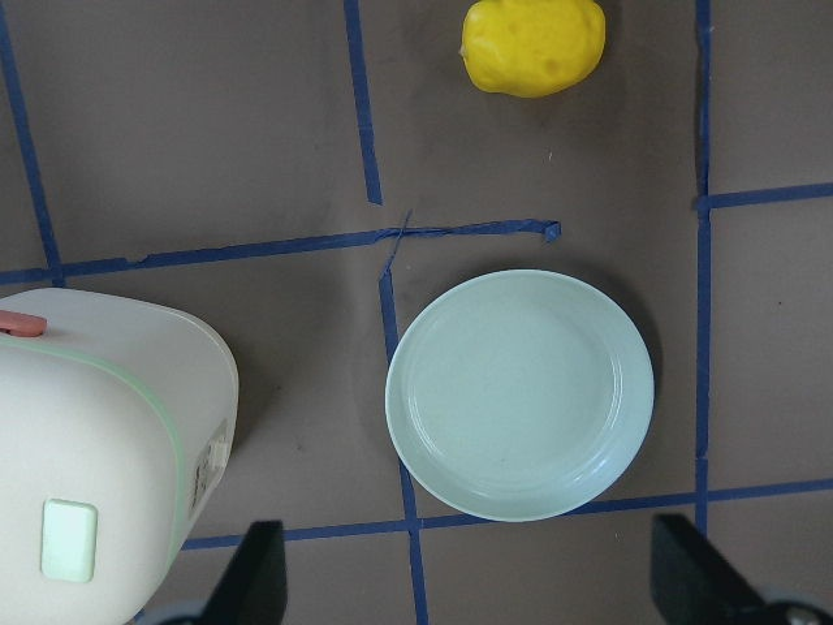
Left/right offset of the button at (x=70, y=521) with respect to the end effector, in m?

left by 0.183 metres

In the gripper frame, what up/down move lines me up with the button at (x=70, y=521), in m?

down by 0.056 metres

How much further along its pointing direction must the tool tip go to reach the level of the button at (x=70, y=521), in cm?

12.9 centimetres

